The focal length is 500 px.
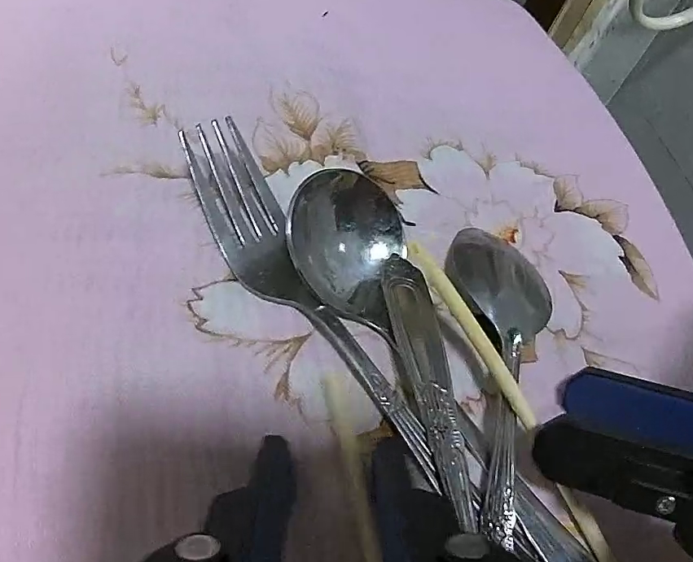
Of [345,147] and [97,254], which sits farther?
[345,147]

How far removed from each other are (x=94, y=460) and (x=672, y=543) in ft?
0.587

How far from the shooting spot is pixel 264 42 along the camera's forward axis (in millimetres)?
211

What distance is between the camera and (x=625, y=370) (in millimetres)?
161

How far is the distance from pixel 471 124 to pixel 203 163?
0.122m

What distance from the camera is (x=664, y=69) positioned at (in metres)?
0.627

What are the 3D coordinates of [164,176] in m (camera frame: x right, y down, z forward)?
(-0.061, -0.036, 0.159)

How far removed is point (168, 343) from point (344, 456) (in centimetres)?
5.6

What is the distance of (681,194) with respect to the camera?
632mm

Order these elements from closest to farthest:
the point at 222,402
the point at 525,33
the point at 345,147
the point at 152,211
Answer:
the point at 222,402
the point at 152,211
the point at 345,147
the point at 525,33

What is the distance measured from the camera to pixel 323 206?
143mm

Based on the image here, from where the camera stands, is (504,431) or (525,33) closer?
(504,431)

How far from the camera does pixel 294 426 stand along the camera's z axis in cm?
12.4

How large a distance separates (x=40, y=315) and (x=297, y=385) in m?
0.076

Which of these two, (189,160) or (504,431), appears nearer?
(504,431)

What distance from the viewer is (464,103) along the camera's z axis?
0.735 feet

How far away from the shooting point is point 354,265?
143 mm

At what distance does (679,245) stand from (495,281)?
130mm

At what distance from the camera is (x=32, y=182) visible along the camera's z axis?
0.144 m

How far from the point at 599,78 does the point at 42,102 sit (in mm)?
818

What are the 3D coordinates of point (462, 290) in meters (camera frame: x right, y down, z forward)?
(0.037, 0.003, 0.160)

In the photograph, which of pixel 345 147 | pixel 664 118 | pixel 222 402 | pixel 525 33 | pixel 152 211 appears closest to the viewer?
pixel 222 402

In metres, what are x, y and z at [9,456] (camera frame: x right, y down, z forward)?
(-0.084, 0.042, 0.099)
